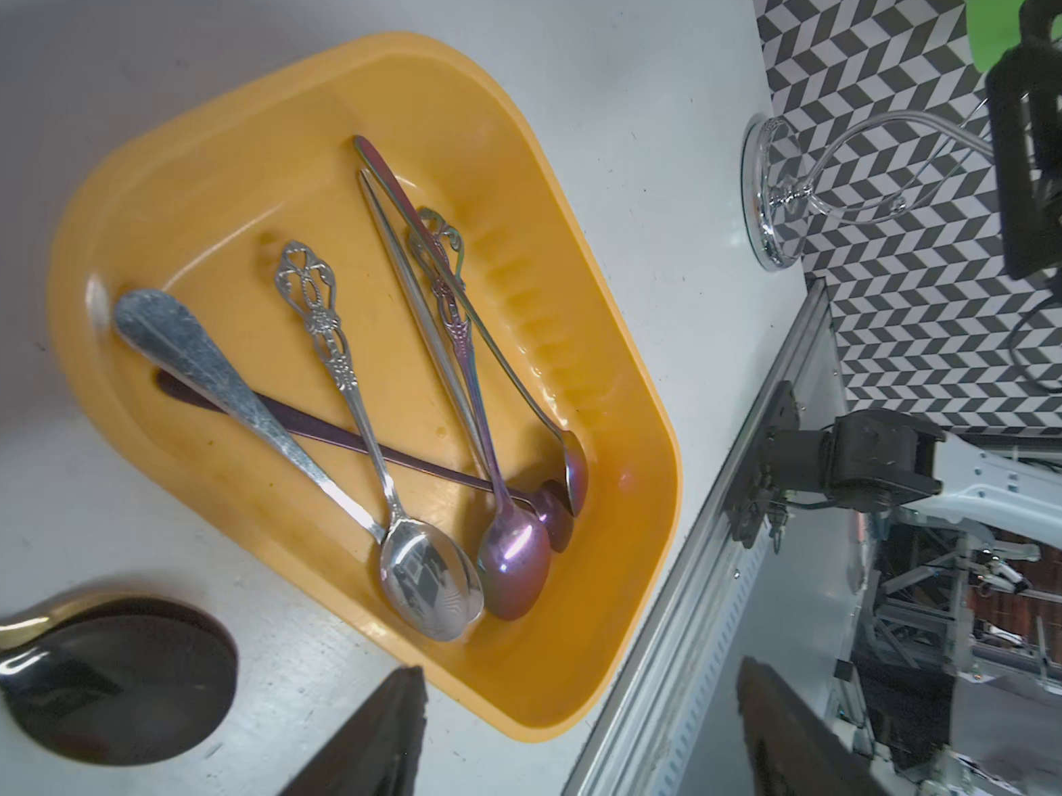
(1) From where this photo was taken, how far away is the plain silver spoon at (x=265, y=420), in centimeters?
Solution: 17.0
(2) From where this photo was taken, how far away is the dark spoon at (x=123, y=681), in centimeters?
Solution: 14.1
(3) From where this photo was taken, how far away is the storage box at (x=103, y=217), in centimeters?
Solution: 10.5
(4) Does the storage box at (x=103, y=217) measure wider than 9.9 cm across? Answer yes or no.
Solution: Yes.
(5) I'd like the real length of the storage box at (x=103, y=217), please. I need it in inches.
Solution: 10.1
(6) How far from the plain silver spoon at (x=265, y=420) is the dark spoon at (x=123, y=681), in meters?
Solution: 0.085
